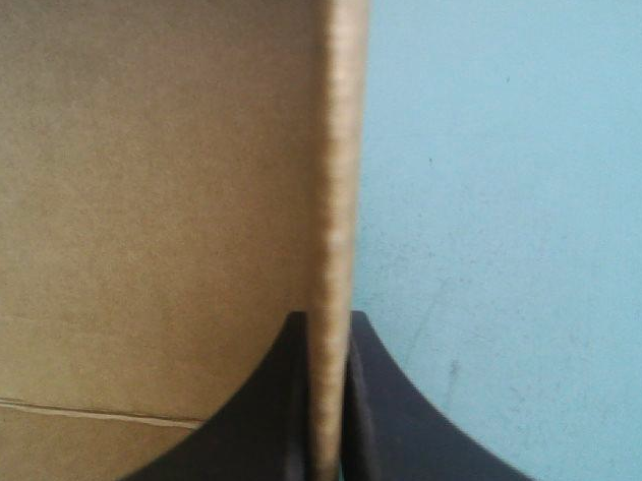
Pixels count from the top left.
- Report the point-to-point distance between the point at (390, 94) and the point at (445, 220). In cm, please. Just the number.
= 10.5
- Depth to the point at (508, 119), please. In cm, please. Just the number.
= 37.2
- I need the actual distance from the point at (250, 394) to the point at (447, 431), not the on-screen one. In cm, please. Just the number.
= 3.2
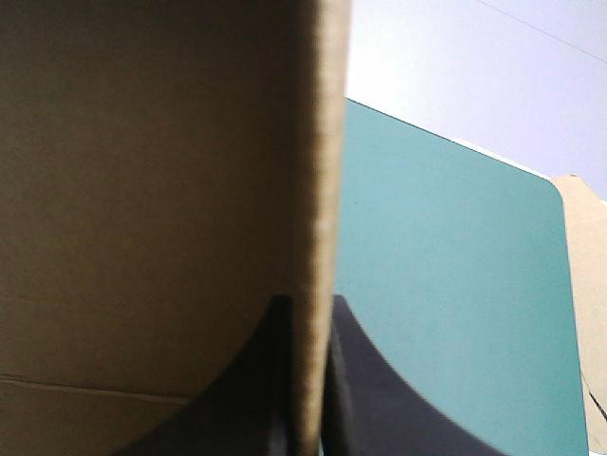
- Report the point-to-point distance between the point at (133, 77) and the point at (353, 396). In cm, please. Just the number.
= 12.9
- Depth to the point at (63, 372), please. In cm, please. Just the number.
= 20.0
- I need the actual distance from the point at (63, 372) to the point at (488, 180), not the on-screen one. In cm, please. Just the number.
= 54.3
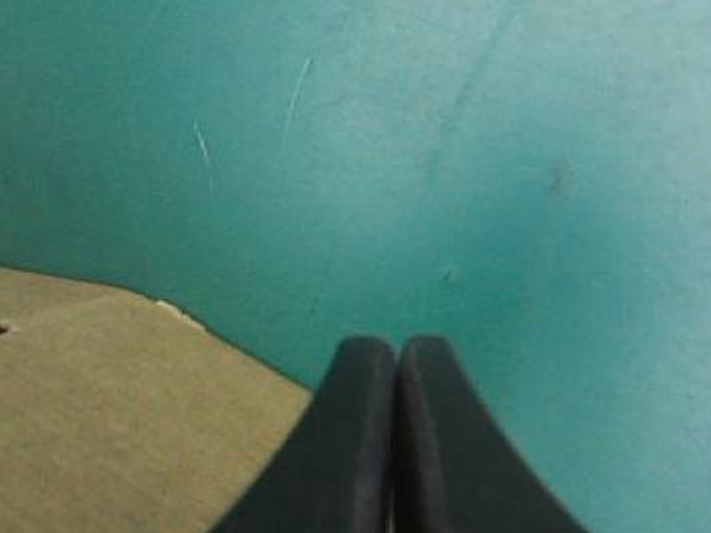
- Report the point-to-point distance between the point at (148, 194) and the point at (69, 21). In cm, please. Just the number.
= 5.2
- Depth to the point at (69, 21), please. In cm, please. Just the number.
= 27.0
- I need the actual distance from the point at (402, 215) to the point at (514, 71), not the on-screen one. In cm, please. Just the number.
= 4.7
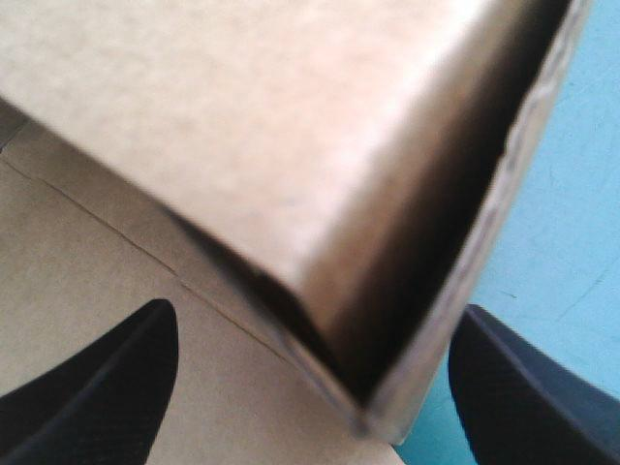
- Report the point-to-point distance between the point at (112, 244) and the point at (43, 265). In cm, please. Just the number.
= 4.0
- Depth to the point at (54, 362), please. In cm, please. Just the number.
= 24.2
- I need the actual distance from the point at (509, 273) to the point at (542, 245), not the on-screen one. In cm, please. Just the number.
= 2.1
